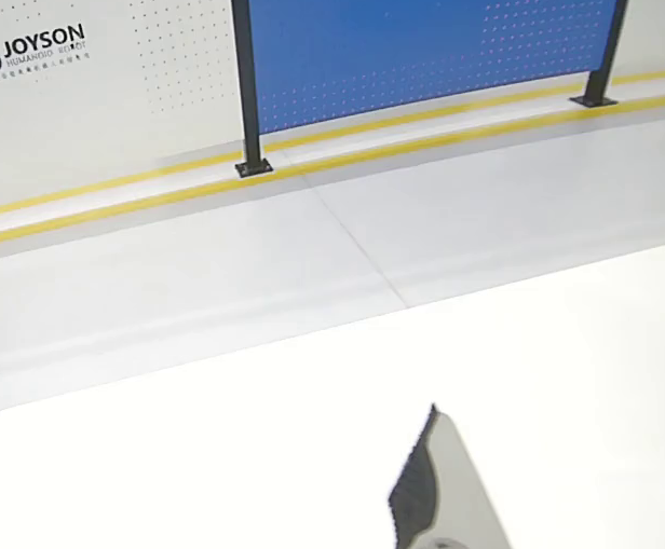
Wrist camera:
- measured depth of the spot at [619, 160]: 88.6 inches.
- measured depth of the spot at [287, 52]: 83.6 inches.
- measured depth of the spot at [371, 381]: 15.6 inches.
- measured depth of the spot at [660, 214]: 76.7 inches.
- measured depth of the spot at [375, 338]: 17.3 inches.
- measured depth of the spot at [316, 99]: 88.7 inches.
